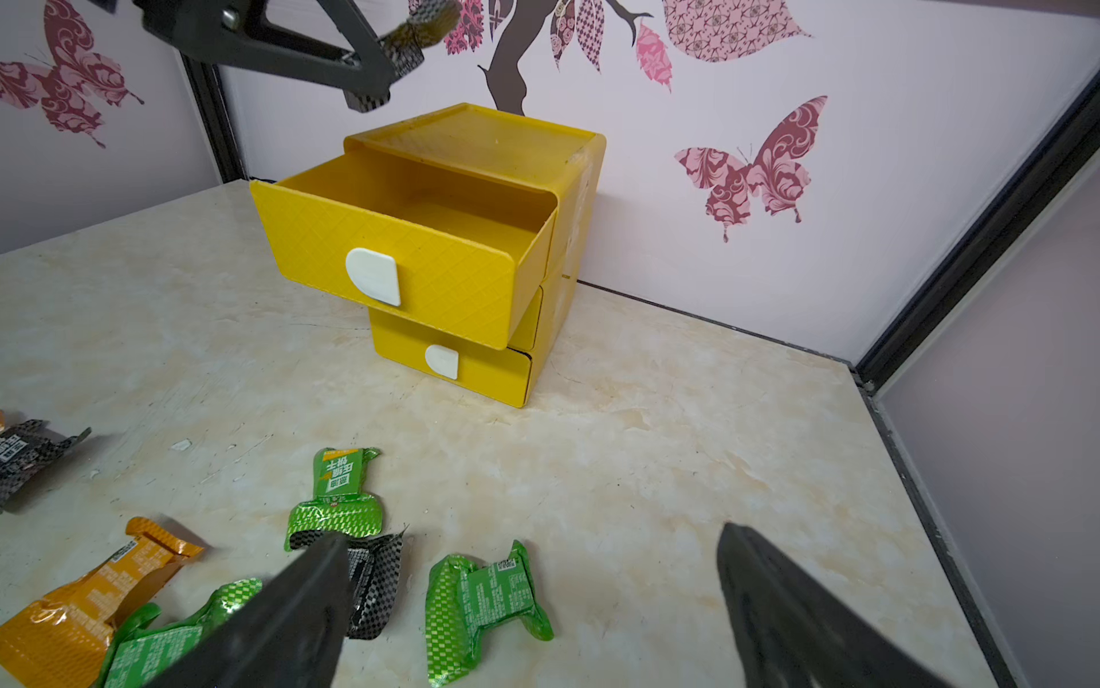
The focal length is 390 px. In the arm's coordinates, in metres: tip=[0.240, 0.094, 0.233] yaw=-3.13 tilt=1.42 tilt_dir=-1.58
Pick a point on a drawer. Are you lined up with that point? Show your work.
Drawer: pixel (414, 237)
Spot straight below the gripper: below the picture
Error right in the picture ≈ -0.074 m
Error up in the picture ≈ 0.169 m
Picture right, in the arm's axes = (cos(yaw), sin(yaw)) = (cos(-3.13), sin(-3.13)) = (-1.000, -0.012)
Picture up, in the arm's axes = (-sin(yaw), cos(yaw)) = (0.012, -1.000)
Move = error right · picture right + error up · picture up = -0.074 · (-1.000, -0.012) + 0.169 · (0.012, -1.000) = (0.076, -0.168) m
Goal = tip + move = (0.240, 0.094) + (0.076, -0.168) = (0.316, -0.074) m
Distance to move = √(0.076² + (-0.168)²) = 0.184 m
Lined up (within 0.02 m)? 0.184 ≥ 0.02, so no
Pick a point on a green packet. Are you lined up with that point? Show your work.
Green packet: pixel (475, 598)
Spot straight below the gripper: below the picture
Error right in the picture ≈ -0.019 m
Error up in the picture ≈ 0.070 m
Picture right, in the arm's axes = (cos(yaw), sin(yaw)) = (cos(-3.13), sin(-3.13)) = (-1.000, -0.012)
Picture up, in the arm's axes = (-sin(yaw), cos(yaw)) = (0.012, -1.000)
Move = error right · picture right + error up · picture up = -0.019 · (-1.000, -0.012) + 0.070 · (0.012, -1.000) = (0.020, -0.070) m
Goal = tip + move = (0.240, 0.094) + (0.020, -0.070) = (0.260, 0.024) m
Distance to move = √(0.020² + (-0.070)²) = 0.073 m
Lined up (within 0.02 m)? 0.073 ≥ 0.02, so no
